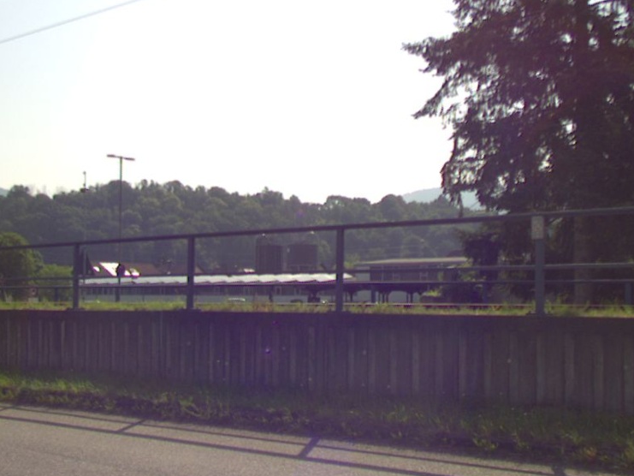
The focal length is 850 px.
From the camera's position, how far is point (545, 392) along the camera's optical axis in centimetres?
815

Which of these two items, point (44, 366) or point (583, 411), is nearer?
point (583, 411)

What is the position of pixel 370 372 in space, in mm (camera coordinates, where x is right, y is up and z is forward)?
(571, -1426, 9241)

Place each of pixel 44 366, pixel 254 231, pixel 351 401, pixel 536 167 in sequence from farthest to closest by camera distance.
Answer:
pixel 536 167 → pixel 44 366 → pixel 254 231 → pixel 351 401

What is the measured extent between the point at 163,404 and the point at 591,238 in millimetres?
16804

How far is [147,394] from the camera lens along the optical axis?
1011cm

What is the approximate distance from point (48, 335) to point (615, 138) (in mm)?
16952

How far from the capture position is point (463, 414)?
8146mm

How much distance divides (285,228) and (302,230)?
23 cm

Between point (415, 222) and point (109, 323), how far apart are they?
15.8 feet

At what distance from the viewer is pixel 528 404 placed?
8175 millimetres

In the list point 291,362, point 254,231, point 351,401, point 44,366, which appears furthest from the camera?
point 44,366

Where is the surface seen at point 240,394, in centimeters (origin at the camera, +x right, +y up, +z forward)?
(-88, -177, 979)

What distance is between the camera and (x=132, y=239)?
462 inches

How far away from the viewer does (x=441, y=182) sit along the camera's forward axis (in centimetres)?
2705

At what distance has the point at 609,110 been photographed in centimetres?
2360

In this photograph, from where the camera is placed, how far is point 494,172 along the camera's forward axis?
24032 mm

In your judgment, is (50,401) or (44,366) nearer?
(50,401)

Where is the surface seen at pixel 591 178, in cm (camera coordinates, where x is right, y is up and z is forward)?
(734, 152, 2341)

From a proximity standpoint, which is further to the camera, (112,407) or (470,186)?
(470,186)

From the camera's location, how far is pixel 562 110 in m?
24.0

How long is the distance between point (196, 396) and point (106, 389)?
1385mm

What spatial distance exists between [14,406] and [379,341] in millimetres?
4971
